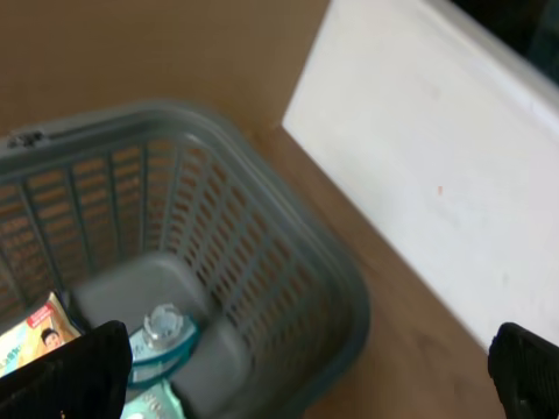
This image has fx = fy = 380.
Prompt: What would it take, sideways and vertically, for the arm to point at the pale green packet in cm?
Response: left 17.2 / down 29.5

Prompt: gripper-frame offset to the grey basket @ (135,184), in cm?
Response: left 18.8 / down 8.4 / forward 31.2

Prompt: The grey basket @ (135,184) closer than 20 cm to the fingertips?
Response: No

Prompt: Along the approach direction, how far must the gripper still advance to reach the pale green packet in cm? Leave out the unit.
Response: 20.2

